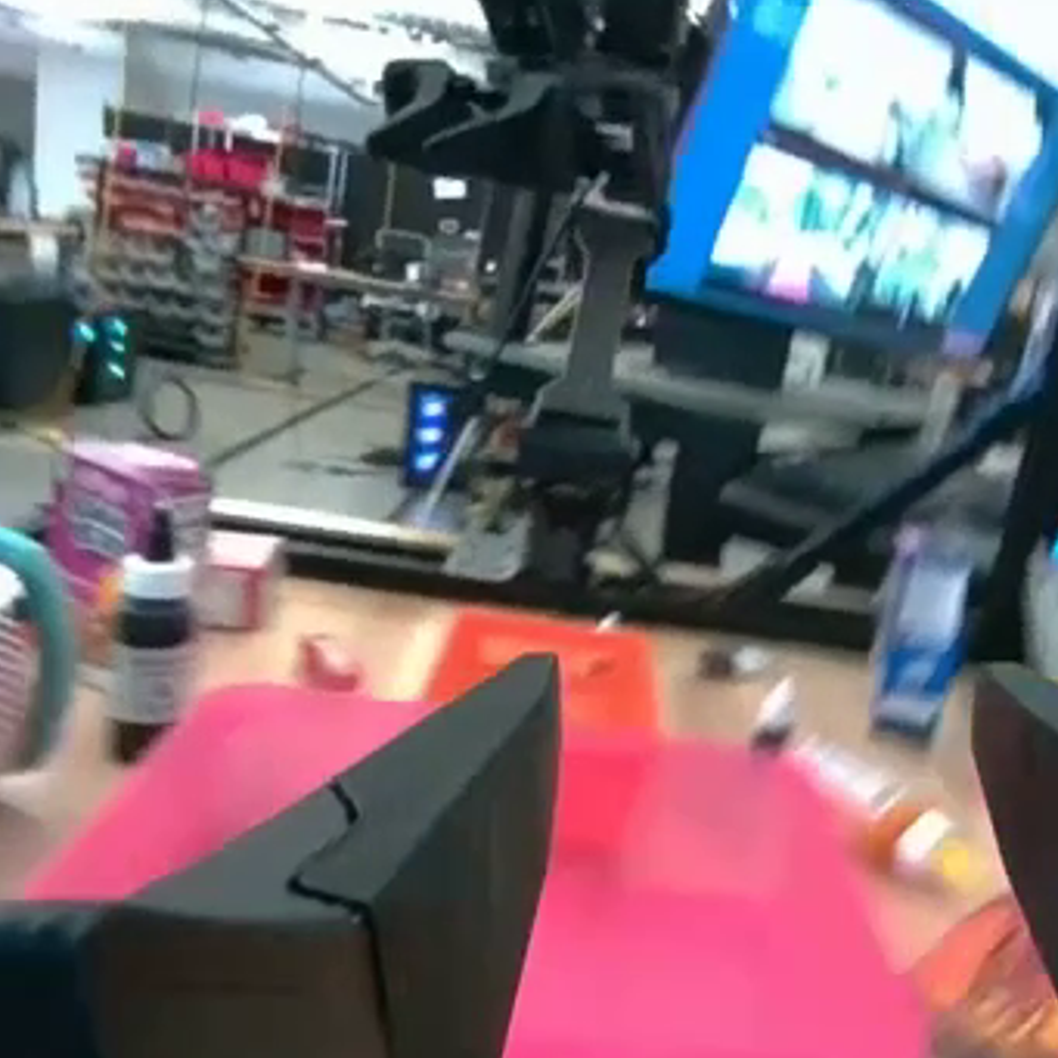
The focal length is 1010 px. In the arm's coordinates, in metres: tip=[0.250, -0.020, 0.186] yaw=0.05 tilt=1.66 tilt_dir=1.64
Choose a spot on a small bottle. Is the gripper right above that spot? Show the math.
Small bottle: pixel (150, 696)
Spot straight below the gripper: below the image
Error right in the image ≈ -0.202 m
Error up in the image ≈ 0.285 m
Image right, in the arm's axes = (cos(yaw), sin(yaw)) = (cos(0.05), sin(0.05)) = (0.999, 0.050)
Image up, in the arm's axes = (-sin(yaw), cos(yaw)) = (-0.050, 0.999)
Move = error right · image right + error up · image up = -0.202 · (0.999, 0.050) + 0.285 · (-0.050, 0.999) = (-0.216, 0.275) m
Goal = tip + move = (0.250, -0.020) + (-0.216, 0.275) = (0.034, 0.255) m
Length of the move = √((-0.216)² + 0.275²) = 0.350 m
Lined up (within 0.02 m)? 0.350 ≥ 0.02, so no
